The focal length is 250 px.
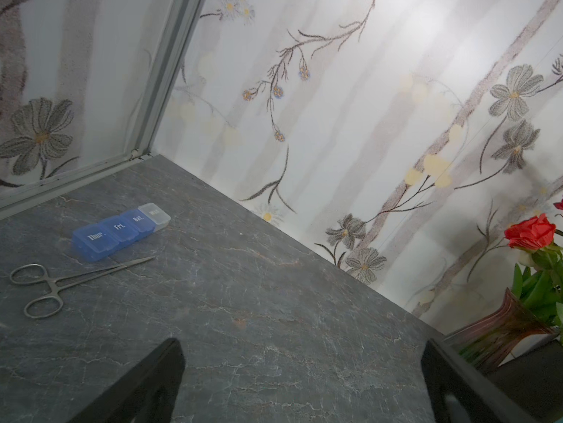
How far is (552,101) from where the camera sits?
449 mm

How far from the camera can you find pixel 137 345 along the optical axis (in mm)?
258

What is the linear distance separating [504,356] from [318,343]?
40.1cm

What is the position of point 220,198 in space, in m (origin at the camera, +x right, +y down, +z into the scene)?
(-0.129, -0.028, 0.550)

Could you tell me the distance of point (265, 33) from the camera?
0.468 m

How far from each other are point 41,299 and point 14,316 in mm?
19

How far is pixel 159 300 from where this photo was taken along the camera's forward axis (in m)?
0.304

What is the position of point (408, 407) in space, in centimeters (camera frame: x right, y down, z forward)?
(20.7, 29.8, 38.7)

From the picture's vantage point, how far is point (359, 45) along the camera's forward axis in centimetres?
45.5

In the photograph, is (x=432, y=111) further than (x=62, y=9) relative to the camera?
Yes

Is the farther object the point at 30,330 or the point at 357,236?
the point at 357,236

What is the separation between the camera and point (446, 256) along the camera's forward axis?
1.977ft

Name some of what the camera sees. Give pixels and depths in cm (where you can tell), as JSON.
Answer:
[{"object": "reddish glass vase", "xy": [502, 330]}, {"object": "forceps", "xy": [73, 281], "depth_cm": 27.1}]

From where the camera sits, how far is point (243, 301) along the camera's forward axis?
0.369 meters

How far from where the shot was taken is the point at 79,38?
32.6 centimetres

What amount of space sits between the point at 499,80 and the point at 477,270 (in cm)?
42.0

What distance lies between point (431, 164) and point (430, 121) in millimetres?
89

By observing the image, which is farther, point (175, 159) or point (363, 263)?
point (363, 263)
